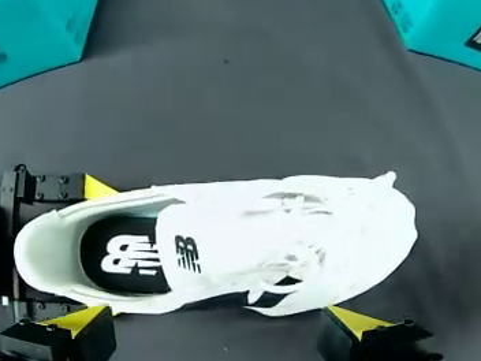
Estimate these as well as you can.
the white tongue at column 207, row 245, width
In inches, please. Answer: Something like 1.6 in.
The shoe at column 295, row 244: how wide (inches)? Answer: About 2.5 in.
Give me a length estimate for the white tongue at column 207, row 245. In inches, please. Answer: Best guess, 2.5 in.
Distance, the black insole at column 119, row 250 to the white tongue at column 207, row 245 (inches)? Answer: Roughly 3.4 in.
